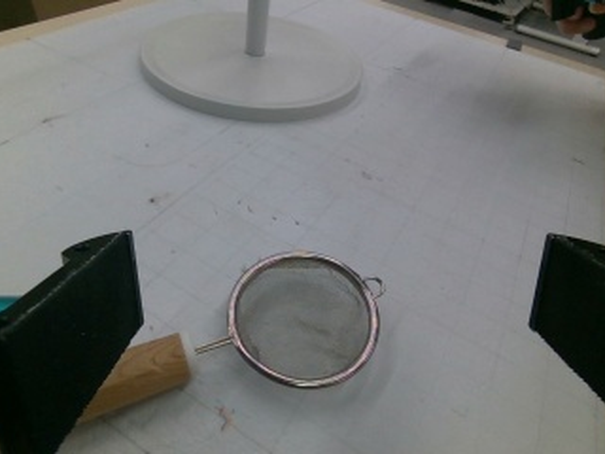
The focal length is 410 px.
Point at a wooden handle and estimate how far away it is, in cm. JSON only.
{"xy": [152, 369], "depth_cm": 16.3}
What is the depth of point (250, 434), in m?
0.165
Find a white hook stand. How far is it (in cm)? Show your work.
Position in the image: (288, 80)
Endpoints: (142, 60), (360, 60)
Size in pixels = 360 - 142 = 218 px
True size ~ 20.9 cm
Depth = focal length * true size / size in pixels = 410 * 20.9 / 218 = 39.3 cm
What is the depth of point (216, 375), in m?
0.180
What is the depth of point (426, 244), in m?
0.256
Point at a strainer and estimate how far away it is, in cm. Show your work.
Position in the image: (301, 305)
Endpoints: (232, 293), (374, 345)
Size in pixels = sqrt((374 - 232)**2 + (345 - 293)**2) = 151 px
True size ~ 7.3 cm
Depth = focal length * true size / size in pixels = 410 * 7.3 / 151 = 19.8 cm
